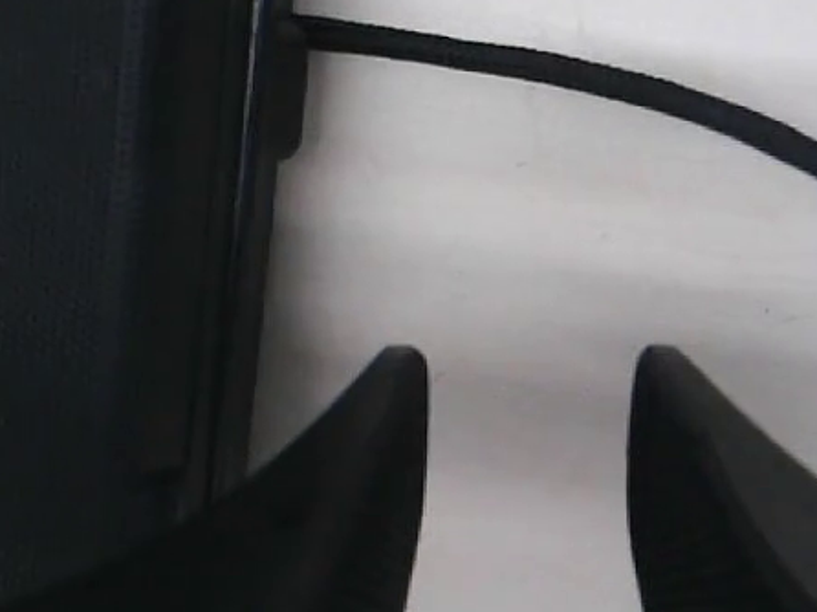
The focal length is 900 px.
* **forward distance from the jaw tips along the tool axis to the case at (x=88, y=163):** 1.8 in
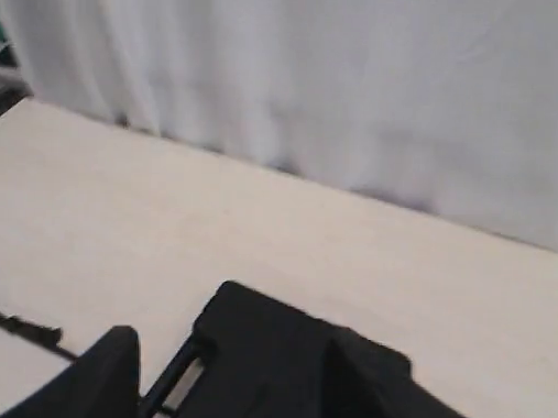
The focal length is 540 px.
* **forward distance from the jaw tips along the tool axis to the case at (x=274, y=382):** 13.0 in
